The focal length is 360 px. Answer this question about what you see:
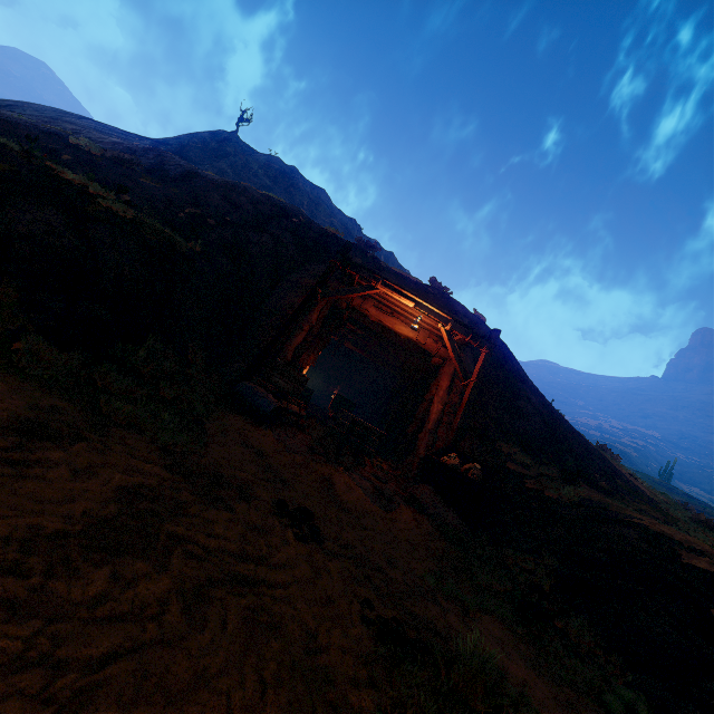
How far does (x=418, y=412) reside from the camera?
11.9 metres

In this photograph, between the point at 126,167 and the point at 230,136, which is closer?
the point at 126,167

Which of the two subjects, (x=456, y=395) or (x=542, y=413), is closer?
(x=456, y=395)

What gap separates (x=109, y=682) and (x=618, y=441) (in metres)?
99.5

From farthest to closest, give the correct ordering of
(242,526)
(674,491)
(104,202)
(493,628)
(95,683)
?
(674,491), (104,202), (493,628), (242,526), (95,683)

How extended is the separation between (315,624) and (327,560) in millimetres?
1051

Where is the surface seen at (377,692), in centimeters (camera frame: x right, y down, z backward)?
(12, 195, -207)

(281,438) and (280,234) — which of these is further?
(280,234)

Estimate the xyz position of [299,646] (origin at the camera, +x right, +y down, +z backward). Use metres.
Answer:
(-0.34, 1.70, -2.10)

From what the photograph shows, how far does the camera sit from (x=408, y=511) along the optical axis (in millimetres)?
7062

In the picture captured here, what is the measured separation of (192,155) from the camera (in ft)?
113

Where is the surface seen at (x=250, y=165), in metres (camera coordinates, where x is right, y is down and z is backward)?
(-10.99, -19.73, -36.81)

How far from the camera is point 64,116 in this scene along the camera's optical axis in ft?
86.9

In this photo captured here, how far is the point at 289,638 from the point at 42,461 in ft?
6.71

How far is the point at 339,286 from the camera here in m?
11.7

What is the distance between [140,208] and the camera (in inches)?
404

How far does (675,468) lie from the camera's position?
255ft

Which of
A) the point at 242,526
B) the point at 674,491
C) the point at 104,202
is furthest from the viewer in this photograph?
the point at 674,491

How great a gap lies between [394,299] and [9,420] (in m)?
9.26

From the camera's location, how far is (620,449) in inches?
2808

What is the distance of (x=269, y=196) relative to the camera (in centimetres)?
1625

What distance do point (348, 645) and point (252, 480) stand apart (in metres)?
2.46

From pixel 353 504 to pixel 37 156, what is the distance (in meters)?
9.40
